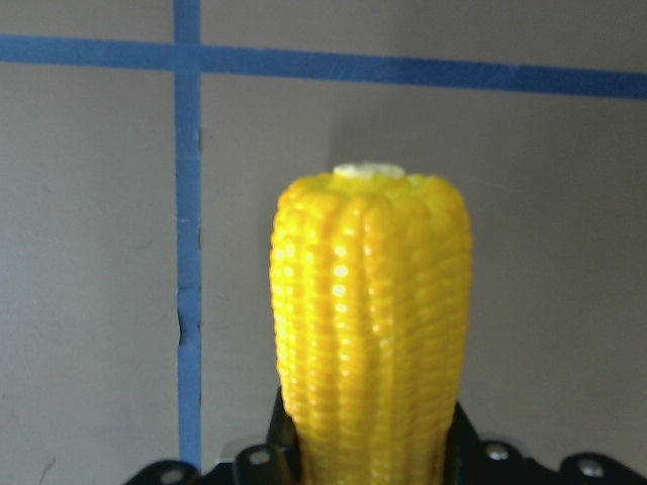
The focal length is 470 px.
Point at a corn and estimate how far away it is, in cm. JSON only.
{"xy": [371, 255], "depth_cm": 10.1}
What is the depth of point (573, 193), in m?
0.187
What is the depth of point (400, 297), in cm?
10.3
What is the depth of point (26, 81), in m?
0.178
